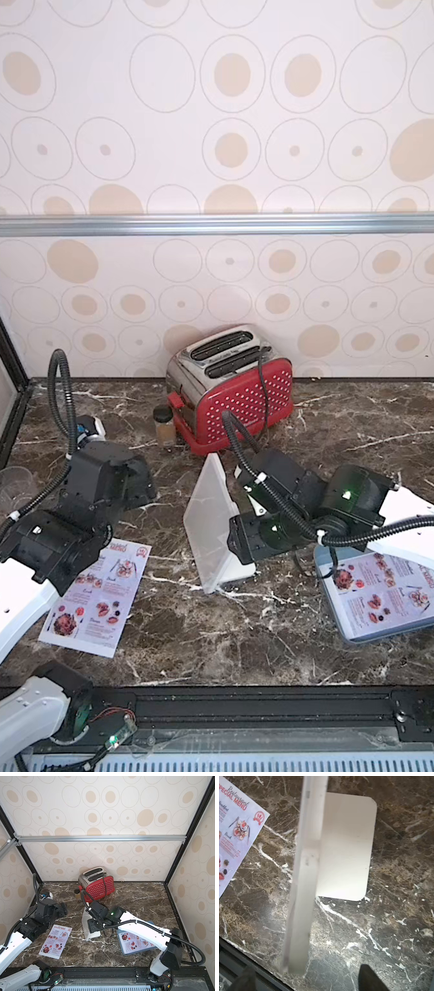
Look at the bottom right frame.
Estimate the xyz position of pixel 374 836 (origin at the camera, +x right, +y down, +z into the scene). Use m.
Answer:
(0.072, -0.067, 0.273)

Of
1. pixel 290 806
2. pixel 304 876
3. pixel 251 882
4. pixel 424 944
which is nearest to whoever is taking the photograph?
pixel 304 876

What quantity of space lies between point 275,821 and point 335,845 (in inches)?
4.58

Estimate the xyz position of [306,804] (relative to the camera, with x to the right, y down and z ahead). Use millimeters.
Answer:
(-9, -33, 76)

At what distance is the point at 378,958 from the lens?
28.3 centimetres

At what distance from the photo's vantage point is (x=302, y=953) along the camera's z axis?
0.078 m

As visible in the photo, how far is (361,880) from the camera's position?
0.898 ft

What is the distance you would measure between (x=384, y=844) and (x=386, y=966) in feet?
0.564

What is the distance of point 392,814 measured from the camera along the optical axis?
0.268 metres

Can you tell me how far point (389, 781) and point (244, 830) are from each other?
0.255 m

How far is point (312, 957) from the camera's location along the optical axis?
30.0cm

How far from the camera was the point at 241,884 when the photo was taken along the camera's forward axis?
316 mm

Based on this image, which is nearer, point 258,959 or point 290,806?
point 290,806

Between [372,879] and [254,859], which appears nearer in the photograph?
[372,879]

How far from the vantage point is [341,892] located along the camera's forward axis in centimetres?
27.8

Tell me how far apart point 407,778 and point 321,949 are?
0.279 meters

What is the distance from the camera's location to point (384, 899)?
27.6 centimetres

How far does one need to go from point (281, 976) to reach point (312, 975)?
5.9cm

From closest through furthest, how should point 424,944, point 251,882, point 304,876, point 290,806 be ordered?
point 304,876, point 424,944, point 290,806, point 251,882

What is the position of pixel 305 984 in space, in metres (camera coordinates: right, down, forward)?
(-0.038, 0.162, 0.306)

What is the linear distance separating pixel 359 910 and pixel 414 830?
13.5cm

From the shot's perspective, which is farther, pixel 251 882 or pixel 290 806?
pixel 251 882

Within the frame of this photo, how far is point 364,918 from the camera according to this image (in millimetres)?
282
